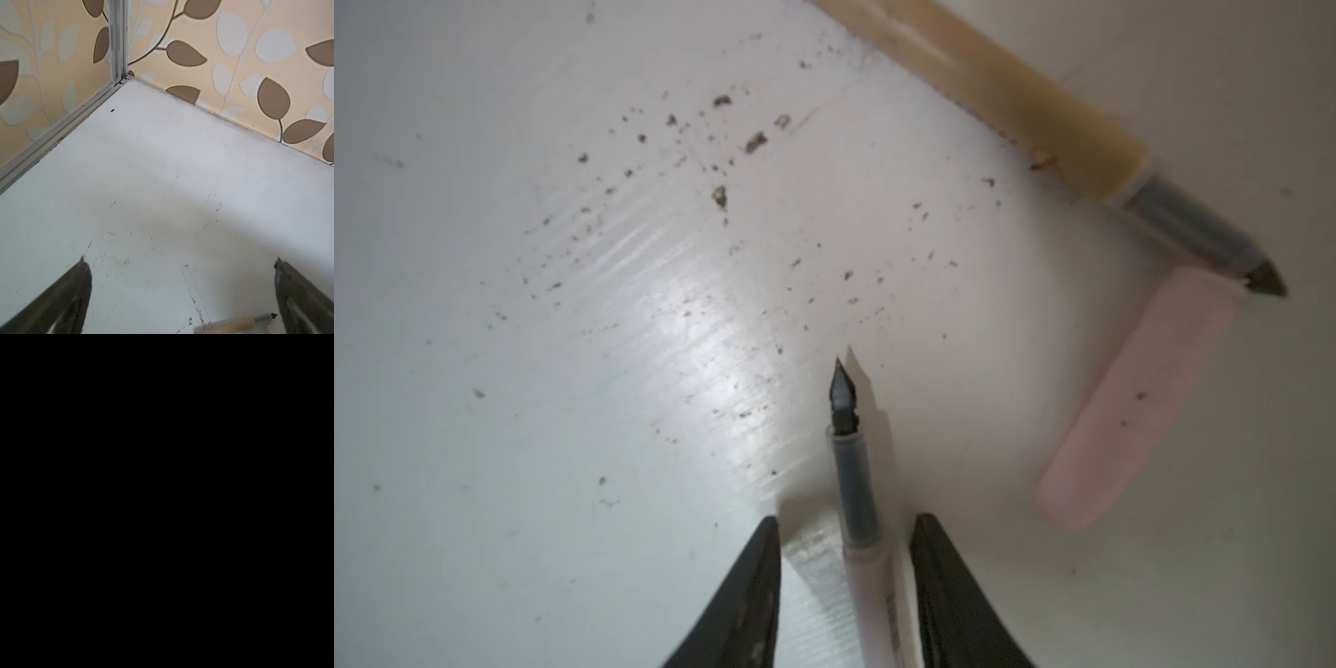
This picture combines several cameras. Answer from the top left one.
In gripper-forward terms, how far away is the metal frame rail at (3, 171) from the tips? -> 9.4 in
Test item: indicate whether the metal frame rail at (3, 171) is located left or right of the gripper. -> Left
